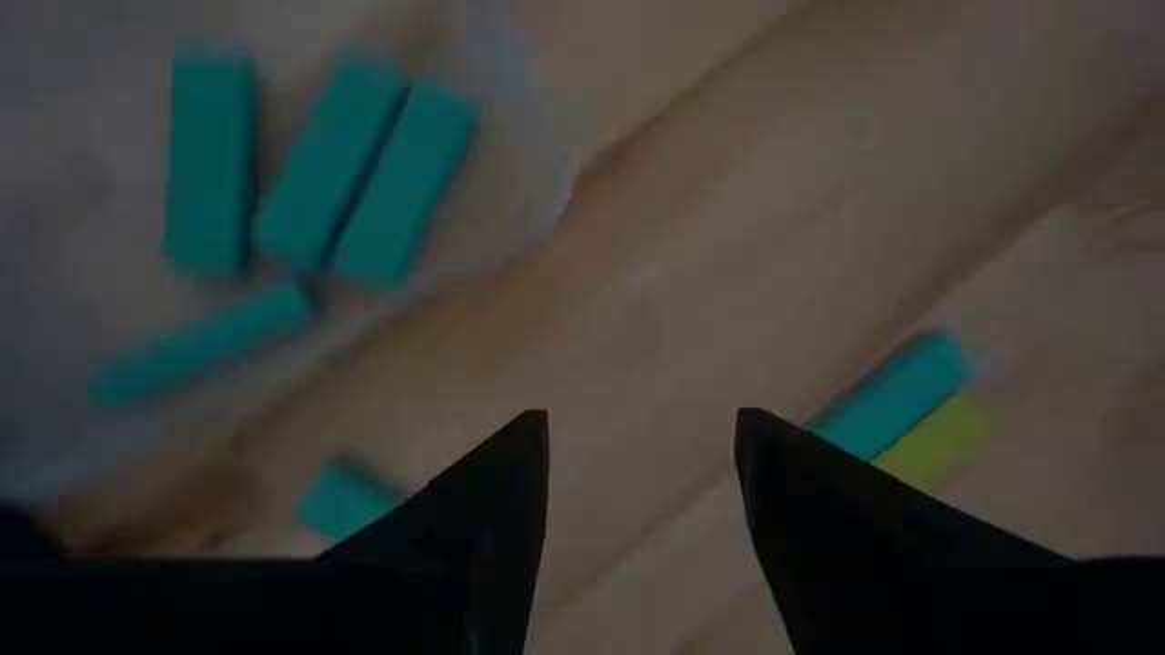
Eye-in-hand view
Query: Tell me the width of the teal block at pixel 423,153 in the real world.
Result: The teal block at pixel 423,153: about 0.025 m.
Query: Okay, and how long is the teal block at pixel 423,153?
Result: About 0.075 m.
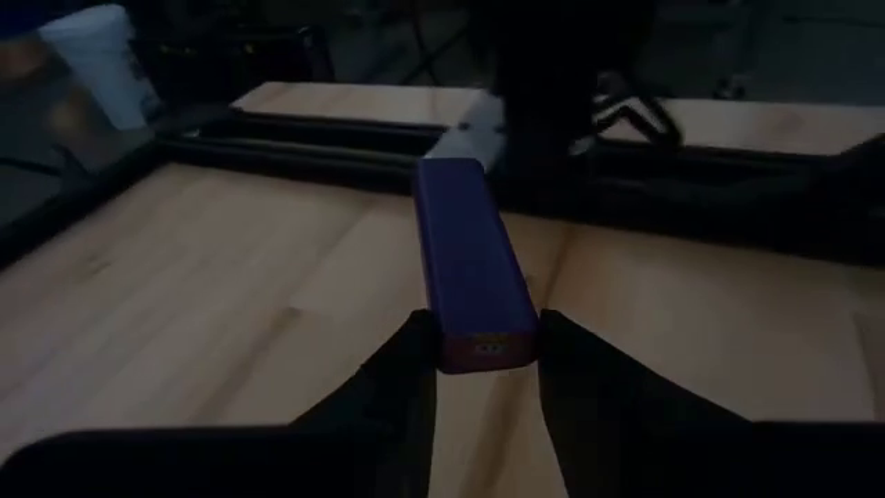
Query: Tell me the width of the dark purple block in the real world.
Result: The dark purple block: about 0.024 m.
